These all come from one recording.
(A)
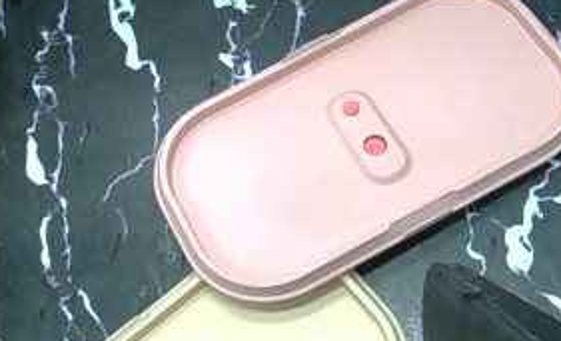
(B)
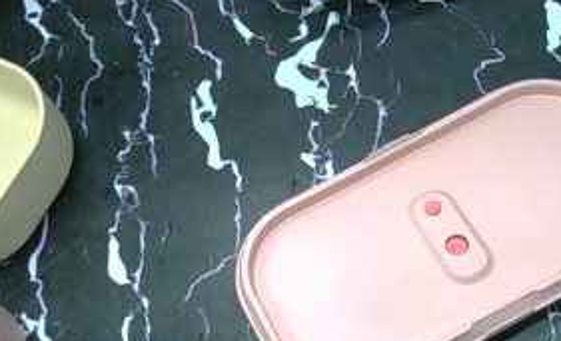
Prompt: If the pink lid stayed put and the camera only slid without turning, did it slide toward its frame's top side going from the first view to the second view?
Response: yes

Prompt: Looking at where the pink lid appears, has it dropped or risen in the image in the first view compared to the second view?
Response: risen

